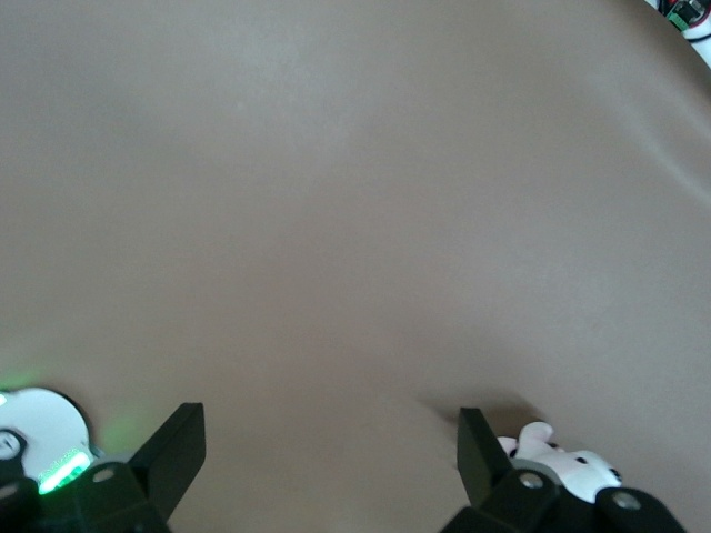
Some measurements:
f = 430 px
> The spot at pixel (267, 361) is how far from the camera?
60.4 cm or so.
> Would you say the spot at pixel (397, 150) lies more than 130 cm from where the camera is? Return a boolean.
false
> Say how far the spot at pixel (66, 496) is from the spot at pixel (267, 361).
Close to 50.7 cm.
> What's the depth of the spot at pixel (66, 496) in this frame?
10.5 cm from the camera.
